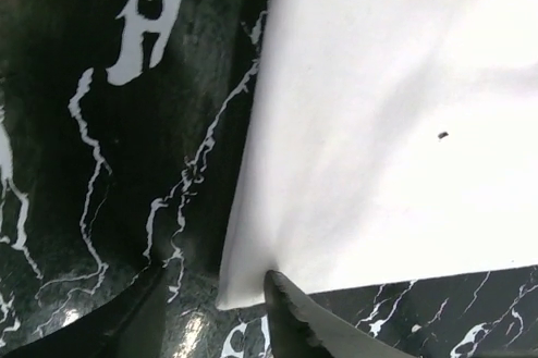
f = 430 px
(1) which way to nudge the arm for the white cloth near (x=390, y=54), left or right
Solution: right
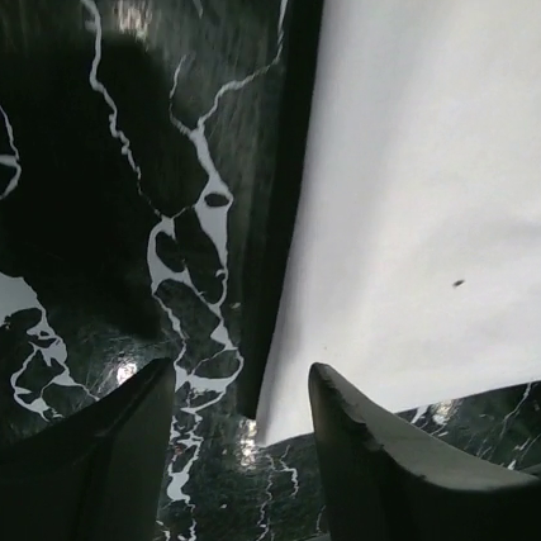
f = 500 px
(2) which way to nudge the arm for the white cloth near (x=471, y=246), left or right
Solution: right
